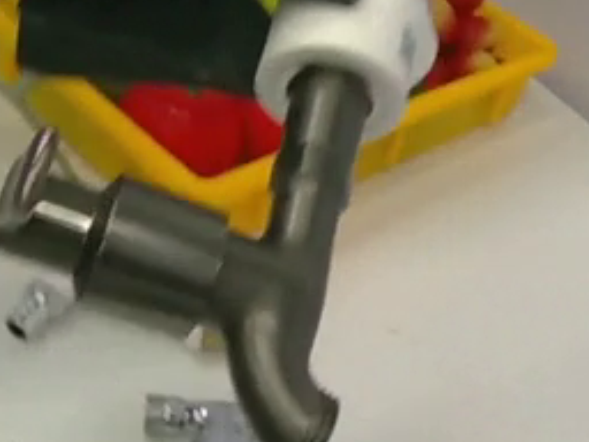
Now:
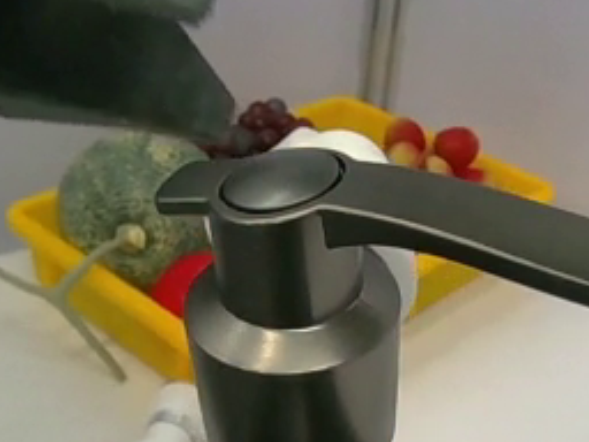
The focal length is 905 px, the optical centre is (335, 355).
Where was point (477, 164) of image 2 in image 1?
[482, 12]
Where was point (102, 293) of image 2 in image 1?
[66, 97]
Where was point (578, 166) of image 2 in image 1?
[586, 30]
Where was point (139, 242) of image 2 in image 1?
hidden
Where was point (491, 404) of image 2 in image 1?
[461, 269]
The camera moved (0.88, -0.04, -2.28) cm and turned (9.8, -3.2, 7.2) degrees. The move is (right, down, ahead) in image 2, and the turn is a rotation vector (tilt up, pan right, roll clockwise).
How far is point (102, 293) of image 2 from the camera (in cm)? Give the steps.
Match in image 1: (66, 97)
Lens distortion: small
With the camera's turn undone = (66, 97) rotated by (-9.8, 3.2, -7.2) degrees = (108, 291)
Disparity in x = 108 - 102 = 6 px, too small to triangulate
Depth by eye ≈ 58.4 cm
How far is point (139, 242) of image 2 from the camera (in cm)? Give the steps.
Match in image 1: hidden, so can't triangulate
Depth by eye ≈ 59.6 cm
